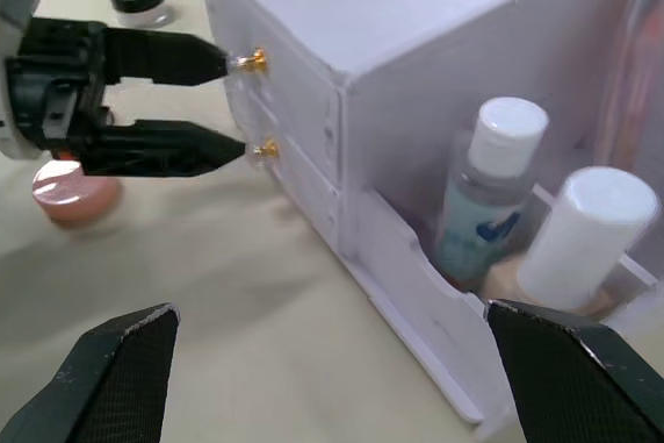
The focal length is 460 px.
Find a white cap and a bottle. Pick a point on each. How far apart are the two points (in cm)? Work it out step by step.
White cap: pixel (513, 124), depth: about 14.9 cm
Bottle: pixel (490, 183), depth: about 16.4 cm
Difference in the image plane: about 1.6 cm
Depth difference = 16.4 - 14.9 = 1.5 cm
Distance = sqrt(difference in the image plane^2 + depth difference^2) = sqrt(1.6^2 + 1.5^2) = 2.2 cm
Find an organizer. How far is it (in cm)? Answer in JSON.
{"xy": [363, 90], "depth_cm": 16.8}
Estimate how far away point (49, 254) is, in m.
0.283
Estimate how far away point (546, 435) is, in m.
0.080
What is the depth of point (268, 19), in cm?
19.1
